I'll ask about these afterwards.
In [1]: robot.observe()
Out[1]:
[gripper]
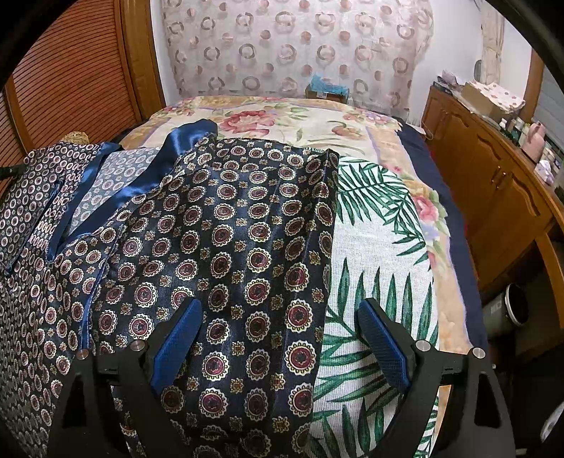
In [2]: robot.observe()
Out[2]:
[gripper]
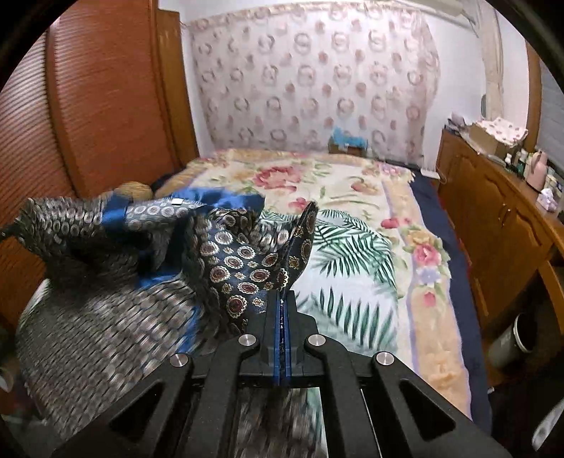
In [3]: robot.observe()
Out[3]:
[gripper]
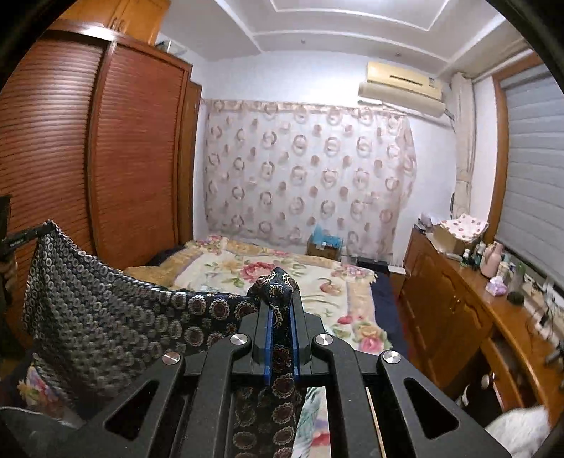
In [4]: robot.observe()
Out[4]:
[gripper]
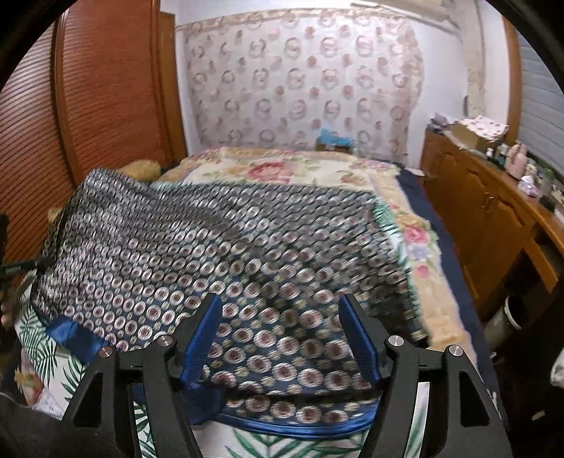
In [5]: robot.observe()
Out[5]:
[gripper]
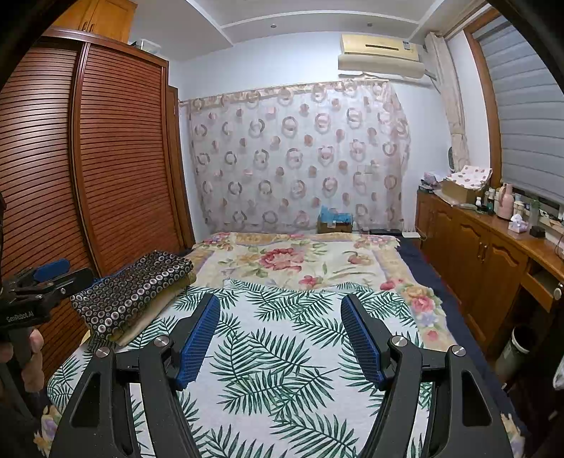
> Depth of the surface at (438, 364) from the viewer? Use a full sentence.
The camera depth at the surface at (438, 364) is 2.3 inches.
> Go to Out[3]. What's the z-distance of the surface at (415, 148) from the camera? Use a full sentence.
The surface at (415, 148) has a depth from the camera of 71.5 inches.
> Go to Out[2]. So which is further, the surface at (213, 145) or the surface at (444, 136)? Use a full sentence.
Of the surface at (213, 145) and the surface at (444, 136), the more remote from the camera is the surface at (213, 145).
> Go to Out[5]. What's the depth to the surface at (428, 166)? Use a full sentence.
The surface at (428, 166) sits 71.5 inches from the camera.
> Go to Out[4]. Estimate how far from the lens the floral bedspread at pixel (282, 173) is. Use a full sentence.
Along the camera's viewing axis, the floral bedspread at pixel (282, 173) is 45.3 inches out.
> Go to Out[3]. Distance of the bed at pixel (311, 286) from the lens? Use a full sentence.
The camera sees the bed at pixel (311, 286) at a depth of 49.9 inches.
